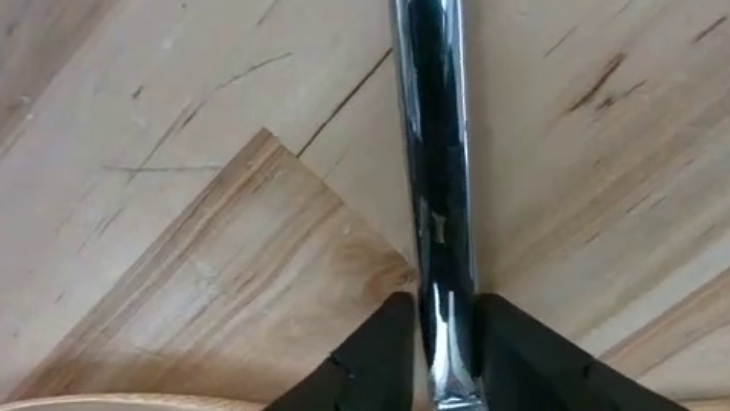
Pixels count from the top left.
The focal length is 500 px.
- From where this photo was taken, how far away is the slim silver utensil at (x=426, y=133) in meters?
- About 0.091 meters from the camera.
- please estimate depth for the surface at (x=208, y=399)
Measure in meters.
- Its depth is about 0.120 meters.
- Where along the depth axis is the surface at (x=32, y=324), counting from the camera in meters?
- The depth is 0.116 meters.
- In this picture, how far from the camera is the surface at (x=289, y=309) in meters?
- Looks like 0.112 meters.
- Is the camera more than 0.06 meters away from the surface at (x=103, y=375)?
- Yes
